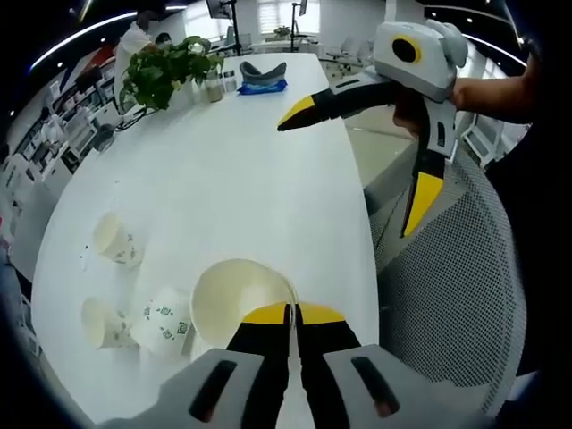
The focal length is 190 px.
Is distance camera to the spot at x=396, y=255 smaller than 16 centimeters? Nope
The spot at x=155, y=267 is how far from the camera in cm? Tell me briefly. Looks like 23.6 centimeters.
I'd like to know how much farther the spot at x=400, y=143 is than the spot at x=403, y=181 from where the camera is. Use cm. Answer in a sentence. The spot at x=400, y=143 is 155.8 centimeters farther back.
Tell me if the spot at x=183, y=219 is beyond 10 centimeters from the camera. Yep
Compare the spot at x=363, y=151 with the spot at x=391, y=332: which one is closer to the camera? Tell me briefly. the spot at x=391, y=332
